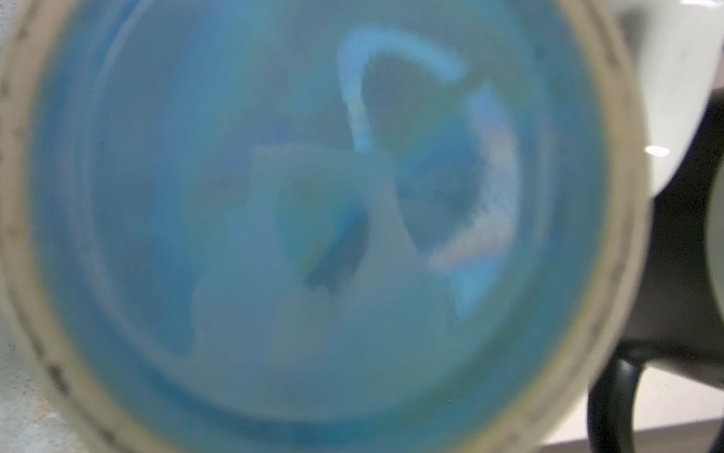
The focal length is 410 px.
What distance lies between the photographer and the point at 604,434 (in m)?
0.14

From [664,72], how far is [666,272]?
0.05 meters

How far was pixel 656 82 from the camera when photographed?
87 mm

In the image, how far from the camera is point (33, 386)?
15.2 centimetres

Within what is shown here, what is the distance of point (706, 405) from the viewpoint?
176 mm

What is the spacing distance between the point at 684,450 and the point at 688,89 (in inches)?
5.57

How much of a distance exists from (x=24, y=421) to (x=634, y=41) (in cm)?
22.7

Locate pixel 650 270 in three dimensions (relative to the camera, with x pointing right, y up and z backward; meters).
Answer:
(0.072, -0.010, -0.113)

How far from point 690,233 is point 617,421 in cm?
7.3

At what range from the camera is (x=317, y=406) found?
6.4 centimetres

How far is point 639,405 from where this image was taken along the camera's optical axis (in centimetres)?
17.3

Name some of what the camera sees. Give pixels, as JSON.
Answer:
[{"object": "blue mug", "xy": [313, 137]}]

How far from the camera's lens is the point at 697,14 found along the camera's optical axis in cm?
8.4

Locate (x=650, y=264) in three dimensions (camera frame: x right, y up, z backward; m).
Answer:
(0.072, -0.008, -0.113)

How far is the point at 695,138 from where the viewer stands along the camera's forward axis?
0.339 feet
